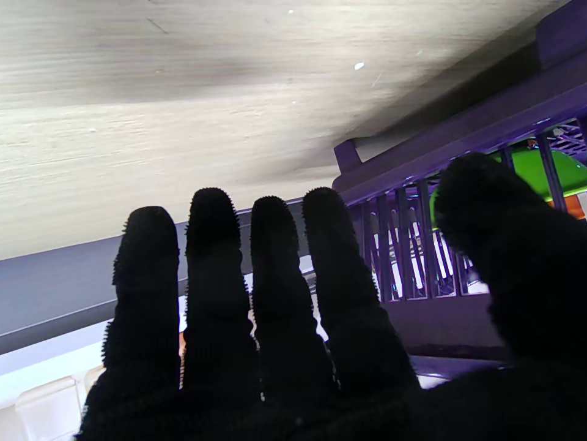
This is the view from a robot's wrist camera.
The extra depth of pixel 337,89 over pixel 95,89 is 7.4 cm.
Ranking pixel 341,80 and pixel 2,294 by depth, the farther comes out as pixel 2,294.
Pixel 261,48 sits 15.6 cm from the camera.
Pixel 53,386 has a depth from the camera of 43.4 cm.
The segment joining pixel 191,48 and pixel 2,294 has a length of 52.9 cm.
